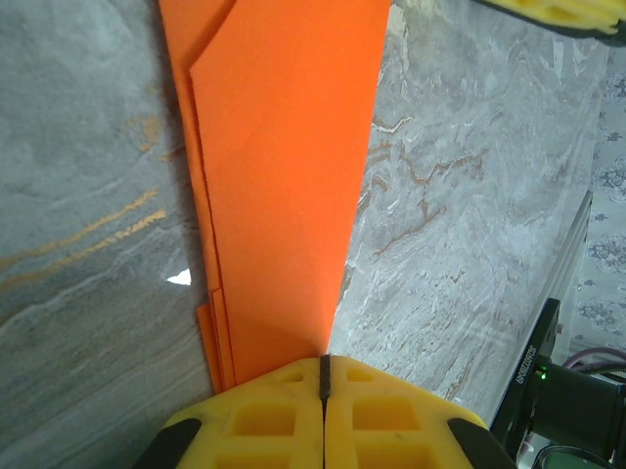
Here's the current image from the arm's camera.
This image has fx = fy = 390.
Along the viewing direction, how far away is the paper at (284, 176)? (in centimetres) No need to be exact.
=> approx. 7 cm
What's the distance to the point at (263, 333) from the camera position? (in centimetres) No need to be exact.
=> approx. 8 cm
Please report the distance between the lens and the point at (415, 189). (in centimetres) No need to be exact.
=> approx. 12 cm
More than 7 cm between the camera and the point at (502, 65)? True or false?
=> true
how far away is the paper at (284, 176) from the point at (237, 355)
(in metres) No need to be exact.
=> approx. 0.04 m
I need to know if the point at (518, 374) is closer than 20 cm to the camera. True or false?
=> false
